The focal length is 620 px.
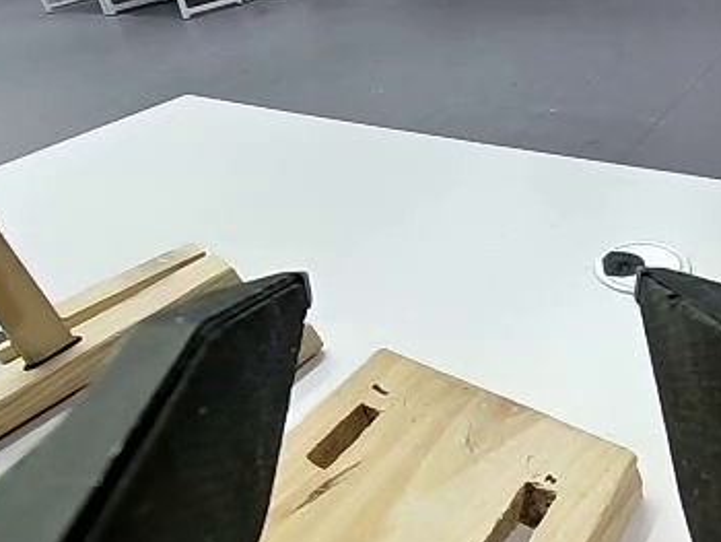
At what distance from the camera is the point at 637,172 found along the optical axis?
0.463 metres

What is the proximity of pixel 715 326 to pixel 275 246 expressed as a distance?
17.23 inches

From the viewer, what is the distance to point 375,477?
25.2 cm

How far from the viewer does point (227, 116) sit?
788 millimetres

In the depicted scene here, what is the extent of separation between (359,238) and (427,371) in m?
0.196

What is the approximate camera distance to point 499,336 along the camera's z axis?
1.126 ft

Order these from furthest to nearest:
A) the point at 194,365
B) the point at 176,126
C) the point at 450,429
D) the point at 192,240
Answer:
the point at 176,126, the point at 192,240, the point at 450,429, the point at 194,365

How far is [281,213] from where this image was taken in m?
0.537

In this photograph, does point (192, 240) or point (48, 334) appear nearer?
point (48, 334)

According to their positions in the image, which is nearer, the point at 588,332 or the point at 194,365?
the point at 194,365

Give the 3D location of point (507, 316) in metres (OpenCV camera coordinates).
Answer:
(0.086, 0.027, 0.357)

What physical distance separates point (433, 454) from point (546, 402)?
0.246 feet

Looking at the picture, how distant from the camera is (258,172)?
623 millimetres

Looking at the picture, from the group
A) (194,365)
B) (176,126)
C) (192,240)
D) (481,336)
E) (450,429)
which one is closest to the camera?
(194,365)

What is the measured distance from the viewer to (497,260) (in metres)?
0.406

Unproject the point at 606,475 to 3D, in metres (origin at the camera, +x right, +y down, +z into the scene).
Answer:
(0.091, 0.076, 0.223)

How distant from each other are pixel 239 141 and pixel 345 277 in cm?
33.5

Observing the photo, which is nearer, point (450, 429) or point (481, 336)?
point (450, 429)

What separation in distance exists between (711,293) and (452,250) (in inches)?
14.06

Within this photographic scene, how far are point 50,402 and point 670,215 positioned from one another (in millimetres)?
398

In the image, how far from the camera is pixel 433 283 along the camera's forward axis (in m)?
0.402

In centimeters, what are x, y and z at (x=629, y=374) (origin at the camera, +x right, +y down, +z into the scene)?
(13.4, 5.2, 29.7)

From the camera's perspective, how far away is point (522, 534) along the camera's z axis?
226mm
